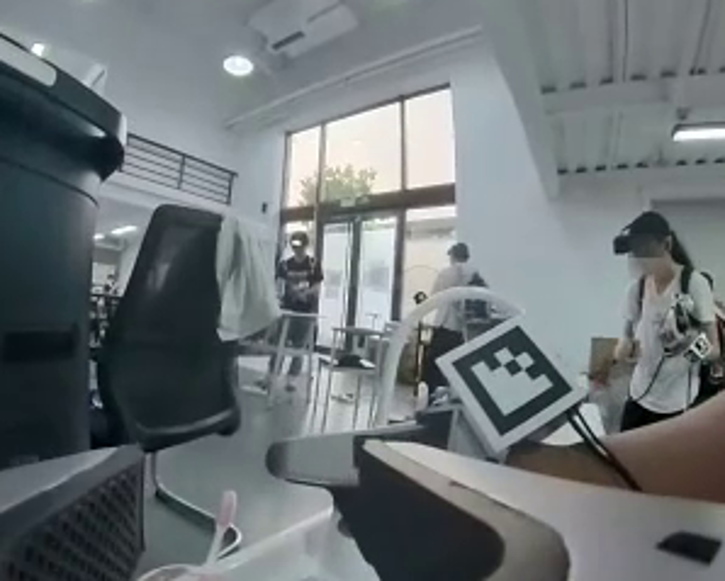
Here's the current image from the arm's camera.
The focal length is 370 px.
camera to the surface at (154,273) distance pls 67.8 centimeters
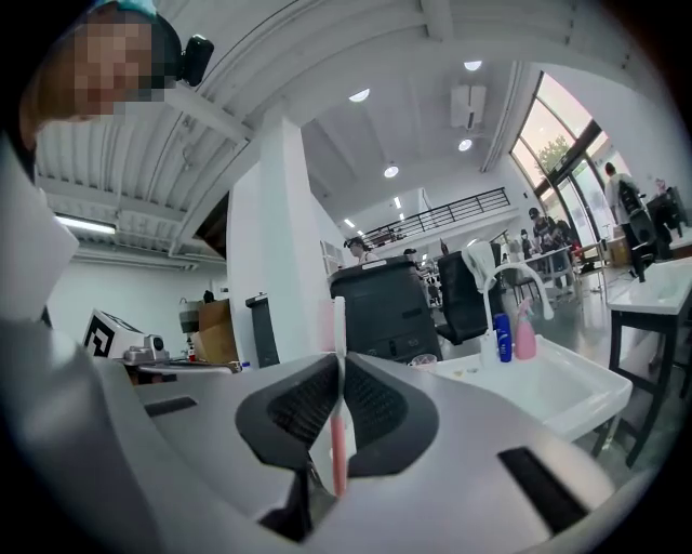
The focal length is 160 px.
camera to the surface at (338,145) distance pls 452.8 centimeters
